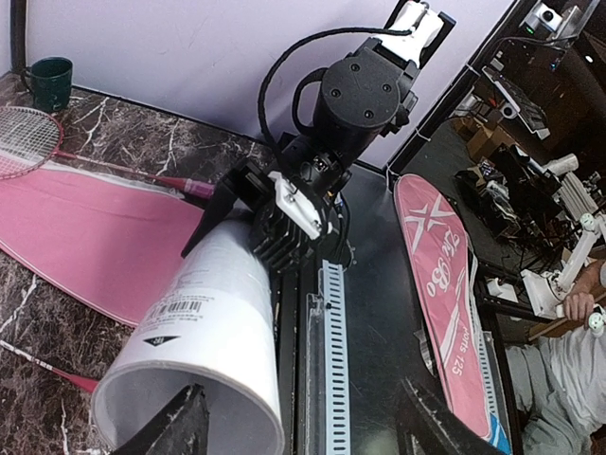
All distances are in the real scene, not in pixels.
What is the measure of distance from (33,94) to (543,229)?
4.168m

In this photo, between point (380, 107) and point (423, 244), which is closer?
point (380, 107)

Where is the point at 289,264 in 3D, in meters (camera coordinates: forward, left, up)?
(0.199, 0.004, -0.022)

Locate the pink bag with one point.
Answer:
(85, 238)

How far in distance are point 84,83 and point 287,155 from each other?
0.691 metres

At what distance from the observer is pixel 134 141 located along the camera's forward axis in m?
0.541

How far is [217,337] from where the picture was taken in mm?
102

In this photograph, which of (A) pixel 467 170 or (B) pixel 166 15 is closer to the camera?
(B) pixel 166 15

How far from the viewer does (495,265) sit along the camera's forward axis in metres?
0.767

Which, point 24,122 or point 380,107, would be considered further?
point 24,122

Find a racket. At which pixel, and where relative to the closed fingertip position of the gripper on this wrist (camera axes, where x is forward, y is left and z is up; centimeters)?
[24, 137], offset (33.5, 49.1, 21.7)

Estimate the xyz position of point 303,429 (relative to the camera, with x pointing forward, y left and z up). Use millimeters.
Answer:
(365, -11, -259)

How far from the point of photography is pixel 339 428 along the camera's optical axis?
38.2 cm

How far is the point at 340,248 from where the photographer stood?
0.588 meters

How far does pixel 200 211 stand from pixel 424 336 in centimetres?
45.1

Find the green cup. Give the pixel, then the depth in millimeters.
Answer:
(49,81), 436 millimeters

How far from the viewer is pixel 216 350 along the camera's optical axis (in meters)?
0.096

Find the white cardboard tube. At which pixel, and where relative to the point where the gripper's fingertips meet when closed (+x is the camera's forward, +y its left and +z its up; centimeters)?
(204, 323), offset (1.5, 3.4, 2.1)

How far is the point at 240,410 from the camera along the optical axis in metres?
0.115

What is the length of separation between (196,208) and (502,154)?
146.81 inches

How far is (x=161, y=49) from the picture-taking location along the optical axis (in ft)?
1.923
